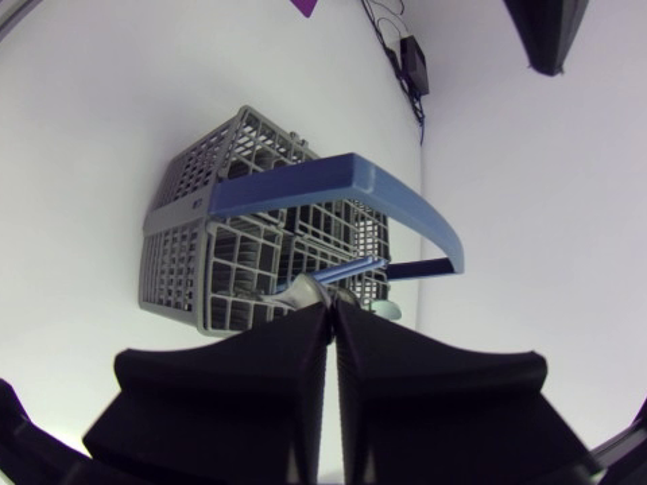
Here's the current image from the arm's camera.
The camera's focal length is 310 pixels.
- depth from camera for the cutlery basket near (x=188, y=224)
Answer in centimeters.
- Estimated at 17.3 cm.
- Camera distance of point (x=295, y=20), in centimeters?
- The camera is 43.8 cm from point (x=295, y=20).
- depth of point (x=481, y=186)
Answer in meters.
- It's about 0.746 m away.
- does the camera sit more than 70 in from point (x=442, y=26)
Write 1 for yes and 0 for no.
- 0
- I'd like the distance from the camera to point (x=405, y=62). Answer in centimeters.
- 87.8 cm from the camera.
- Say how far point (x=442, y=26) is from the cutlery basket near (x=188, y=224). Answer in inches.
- My estimate is 58.0 in.
